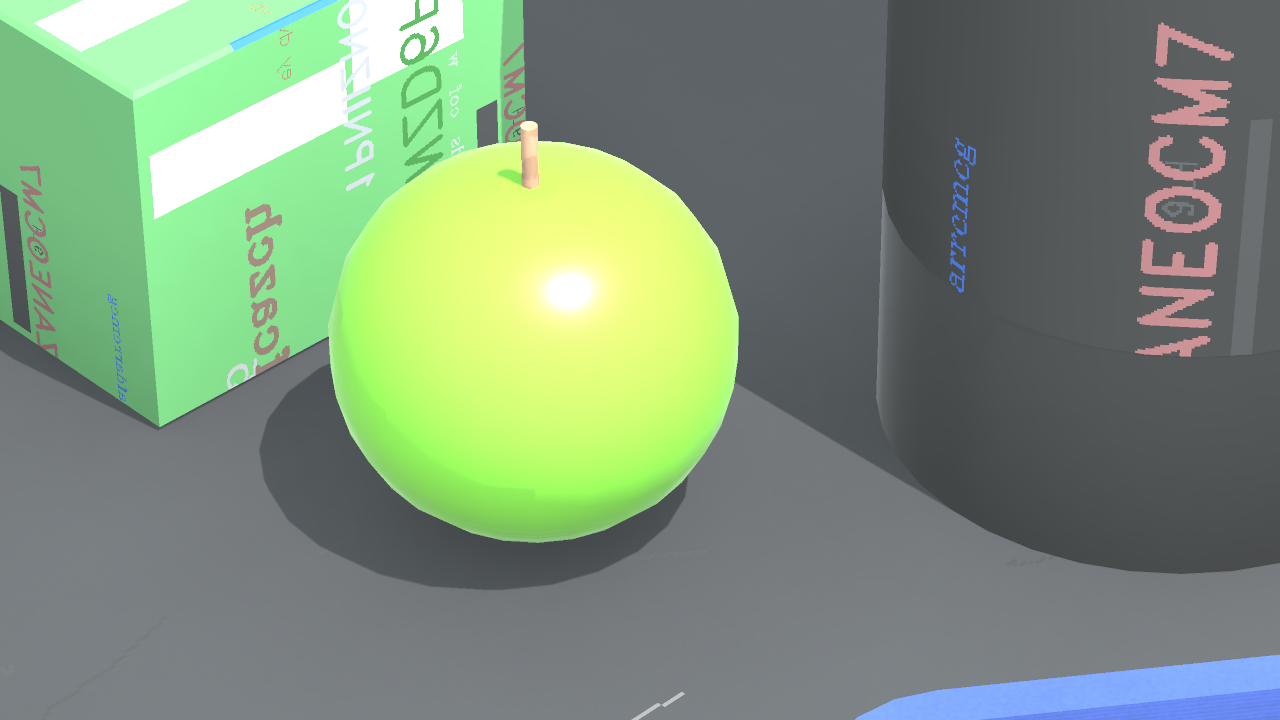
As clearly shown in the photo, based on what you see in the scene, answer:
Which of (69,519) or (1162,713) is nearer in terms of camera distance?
(1162,713)

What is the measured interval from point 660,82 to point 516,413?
0.151 m

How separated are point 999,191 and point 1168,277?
27 millimetres

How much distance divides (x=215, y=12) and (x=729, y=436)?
0.337 ft

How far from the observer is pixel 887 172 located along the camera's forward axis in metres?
0.696

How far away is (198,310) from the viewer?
2.347 ft

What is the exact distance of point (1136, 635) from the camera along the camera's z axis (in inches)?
26.75

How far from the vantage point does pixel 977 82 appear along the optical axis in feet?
2.157

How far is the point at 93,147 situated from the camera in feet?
2.294

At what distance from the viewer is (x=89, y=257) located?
71.4cm

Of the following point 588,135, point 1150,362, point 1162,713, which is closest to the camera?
point 1162,713

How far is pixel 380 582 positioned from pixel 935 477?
0.283 feet

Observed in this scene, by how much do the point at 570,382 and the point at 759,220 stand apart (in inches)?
4.41

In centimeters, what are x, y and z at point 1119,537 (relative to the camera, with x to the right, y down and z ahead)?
(7.1, 2.6, 68.9)

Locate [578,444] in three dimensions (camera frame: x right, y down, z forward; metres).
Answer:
(-0.009, 0.012, 0.666)

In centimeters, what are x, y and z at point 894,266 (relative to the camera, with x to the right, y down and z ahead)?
(3.8, -1.4, 69.9)

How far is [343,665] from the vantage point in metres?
0.675

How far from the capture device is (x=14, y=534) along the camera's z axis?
70.0cm

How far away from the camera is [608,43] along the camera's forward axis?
31.97 inches

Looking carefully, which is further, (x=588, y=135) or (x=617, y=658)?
(x=588, y=135)

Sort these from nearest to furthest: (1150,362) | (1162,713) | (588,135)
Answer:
(1162,713) < (1150,362) < (588,135)

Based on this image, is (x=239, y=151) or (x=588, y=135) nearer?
(x=239, y=151)

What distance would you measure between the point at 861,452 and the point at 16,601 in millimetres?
132
